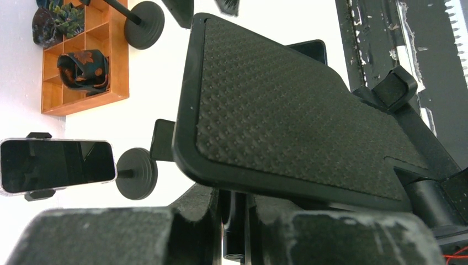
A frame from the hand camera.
Compared with the jaws, is the black phone stand near (38,195) on the left or the right? Answer in a sentence.
Answer: The answer is left.
how far sideways is the small black stand near (137,168) from the tool tip
No need to be exact. Tell me briefly.
Answer: Looks like 210 mm to the left.
If we only count the gripper's forward direction, how far is the small black stand near (137,168) from the fingertips? No need to be exact. Tell me briefly.
Answer: Looks like 183 mm.
how much further does the gripper need to advance to be level with the black phone stand near (38,195)
No need to be exact. Tell me briefly.
Answer: About 56 mm.
